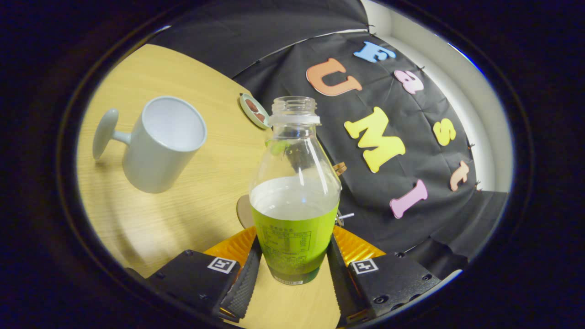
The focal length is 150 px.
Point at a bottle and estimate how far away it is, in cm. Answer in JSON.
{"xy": [295, 185], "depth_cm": 8.5}
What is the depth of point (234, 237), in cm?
10.8
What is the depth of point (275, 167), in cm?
9.0
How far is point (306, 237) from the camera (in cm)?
8.7
